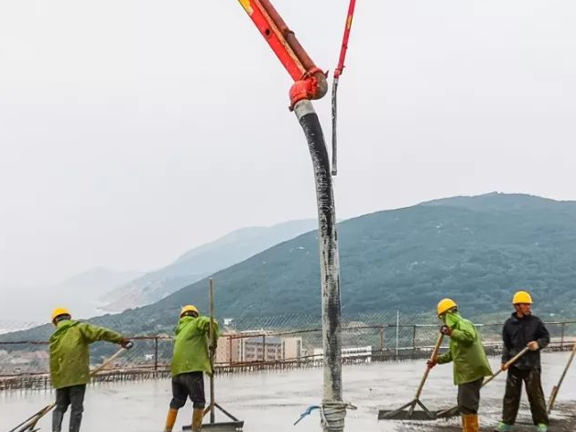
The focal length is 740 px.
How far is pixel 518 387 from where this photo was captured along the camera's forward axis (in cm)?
922

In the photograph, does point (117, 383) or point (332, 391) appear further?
point (117, 383)

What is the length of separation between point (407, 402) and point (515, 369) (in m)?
3.80

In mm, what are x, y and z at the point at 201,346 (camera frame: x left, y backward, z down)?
(1112, -9434, 1672)

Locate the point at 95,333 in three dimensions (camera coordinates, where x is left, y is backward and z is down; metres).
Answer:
(2.41, -9.28, 1.48)

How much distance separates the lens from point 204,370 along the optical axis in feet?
30.7

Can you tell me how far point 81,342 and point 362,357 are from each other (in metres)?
13.6

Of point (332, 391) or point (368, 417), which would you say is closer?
point (332, 391)

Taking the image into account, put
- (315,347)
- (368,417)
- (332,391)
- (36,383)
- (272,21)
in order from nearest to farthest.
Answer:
(332,391)
(272,21)
(368,417)
(36,383)
(315,347)

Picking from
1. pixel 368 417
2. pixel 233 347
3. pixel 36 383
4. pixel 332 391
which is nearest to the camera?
pixel 332 391

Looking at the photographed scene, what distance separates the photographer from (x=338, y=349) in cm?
655

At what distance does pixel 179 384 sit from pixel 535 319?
15.3ft

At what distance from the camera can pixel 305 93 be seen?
25.5 feet

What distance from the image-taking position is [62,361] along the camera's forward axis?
9.05 metres

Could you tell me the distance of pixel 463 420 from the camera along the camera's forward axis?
8.57 metres

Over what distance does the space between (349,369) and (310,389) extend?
16.1 feet

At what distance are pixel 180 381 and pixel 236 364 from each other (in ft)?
31.8

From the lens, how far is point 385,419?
409 inches

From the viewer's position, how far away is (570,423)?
980 centimetres

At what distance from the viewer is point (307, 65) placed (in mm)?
8314

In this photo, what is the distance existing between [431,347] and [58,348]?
20.6 meters

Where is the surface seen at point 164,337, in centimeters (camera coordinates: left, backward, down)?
(267, -1599, 263)
